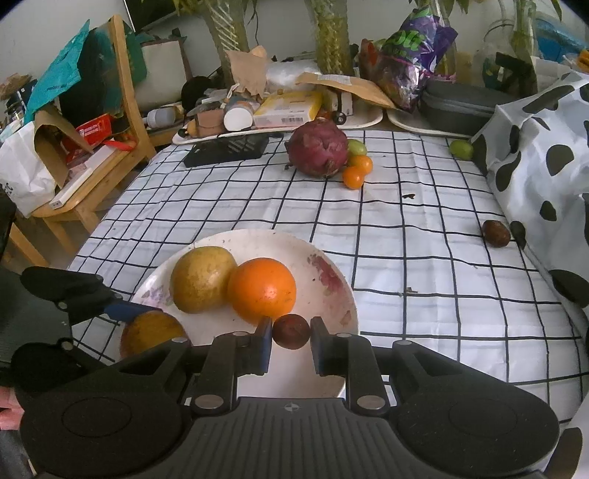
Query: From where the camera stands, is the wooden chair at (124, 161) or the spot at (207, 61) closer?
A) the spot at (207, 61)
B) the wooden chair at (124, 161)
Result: B) the wooden chair at (124, 161)
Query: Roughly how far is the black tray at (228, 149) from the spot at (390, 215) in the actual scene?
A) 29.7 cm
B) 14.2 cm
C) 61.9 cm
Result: A) 29.7 cm
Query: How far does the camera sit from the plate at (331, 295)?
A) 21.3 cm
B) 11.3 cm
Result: A) 21.3 cm
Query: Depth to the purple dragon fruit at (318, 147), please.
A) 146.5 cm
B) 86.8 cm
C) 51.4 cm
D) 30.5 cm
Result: D) 30.5 cm
